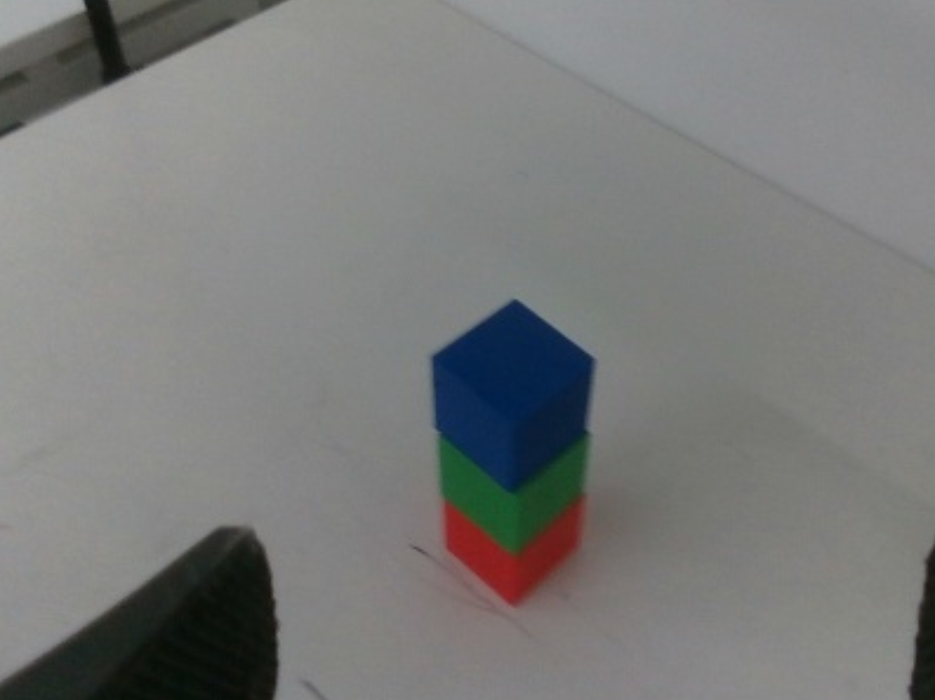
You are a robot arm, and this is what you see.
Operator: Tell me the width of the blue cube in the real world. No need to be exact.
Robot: 3 in.
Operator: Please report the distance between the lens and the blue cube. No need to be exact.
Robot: 17 in.
